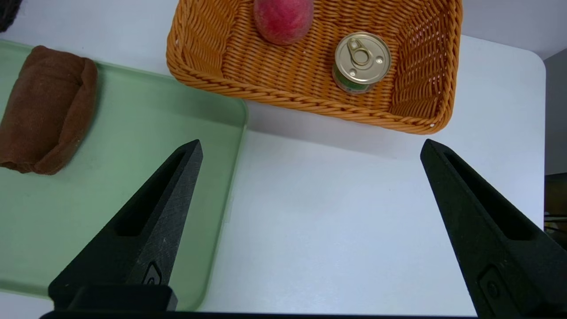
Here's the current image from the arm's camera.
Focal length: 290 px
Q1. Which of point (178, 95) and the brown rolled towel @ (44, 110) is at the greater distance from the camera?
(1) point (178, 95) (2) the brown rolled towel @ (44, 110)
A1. (1) point (178, 95)

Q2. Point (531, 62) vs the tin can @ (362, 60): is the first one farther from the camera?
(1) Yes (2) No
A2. (1) Yes

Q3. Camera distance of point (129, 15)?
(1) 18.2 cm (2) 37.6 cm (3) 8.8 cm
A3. (2) 37.6 cm

